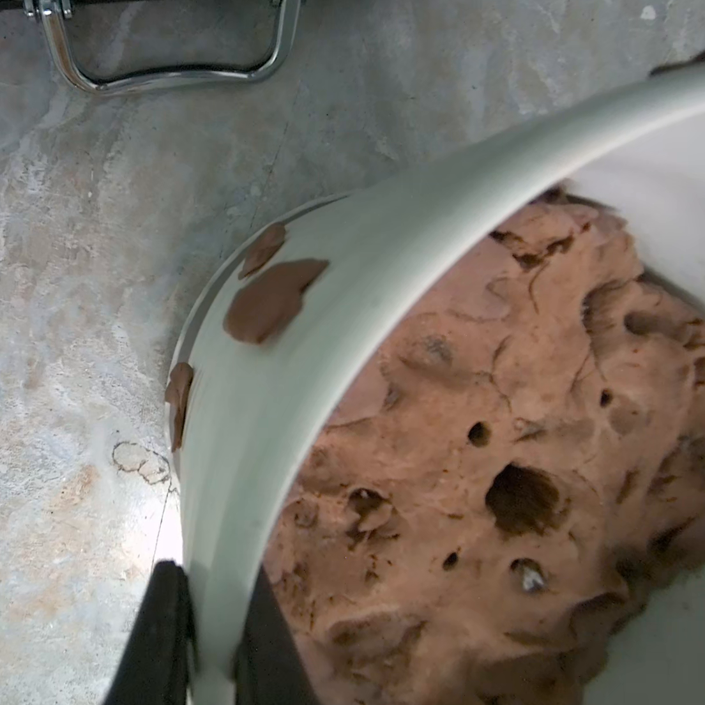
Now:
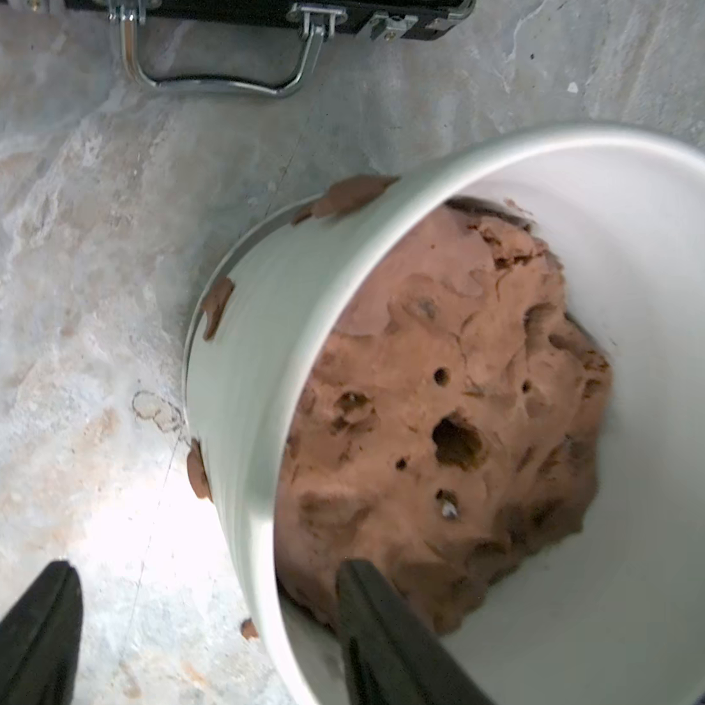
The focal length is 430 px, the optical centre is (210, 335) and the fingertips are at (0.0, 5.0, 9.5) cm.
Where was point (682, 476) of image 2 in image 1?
out of view
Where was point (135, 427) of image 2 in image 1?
[118, 482]
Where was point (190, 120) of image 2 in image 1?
[149, 123]
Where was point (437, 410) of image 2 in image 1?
[483, 479]
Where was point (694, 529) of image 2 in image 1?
out of view
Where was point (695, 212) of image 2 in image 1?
out of view
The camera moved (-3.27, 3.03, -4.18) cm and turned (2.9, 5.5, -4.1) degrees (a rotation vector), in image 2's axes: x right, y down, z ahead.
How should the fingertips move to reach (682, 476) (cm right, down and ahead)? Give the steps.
In image 1: out of view, so can't triangulate
Estimated depth ≈ 17.4 cm
Right of the camera ≈ 19.2 cm
Down from the camera ≈ 5.3 cm
From the fingertips = (right, down, depth) − fingertips = (19.2, 5.3, 17.4) − (0.0, 5.0, 9.5) = (19.2, 0.3, 7.9) cm
Is that point where the fingertips would close? no
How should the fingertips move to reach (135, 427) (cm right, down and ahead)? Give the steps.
In image 1: (118, 482)
Lens distortion: small
With the camera's turn undone = (118, 482) rotated by (-2.9, -5.5, 4.1) degrees = (60, 502)
Shift in x = 60 − 135 = -75 px
Pixels from centre = 60 − 210 = -150 px
Depth = (focal length × move right − pixels from centre × move ahead) / shift = (430 × (-3.27) − (-150) × (-4.18)) / (-75) = (-1406.1 − 627) / (-75) = -2033.1 / (-75) = 27.1 cm
Right of the camera ≈ -4.8 cm
Down from the camera ≈ 5.4 cm
From the fingertips = (right, down, depth) − fingertips = (-4.8, 5.4, 27.1) − (0.0, 5.0, 9.5) = (-4.8, 0.4, 17.6) cm
Is that point where the fingertips would close? no
